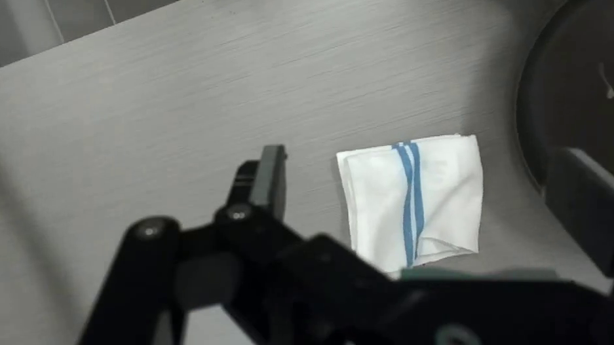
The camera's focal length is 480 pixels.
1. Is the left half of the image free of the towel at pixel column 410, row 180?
Yes
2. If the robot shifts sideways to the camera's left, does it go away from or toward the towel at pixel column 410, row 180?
Away from
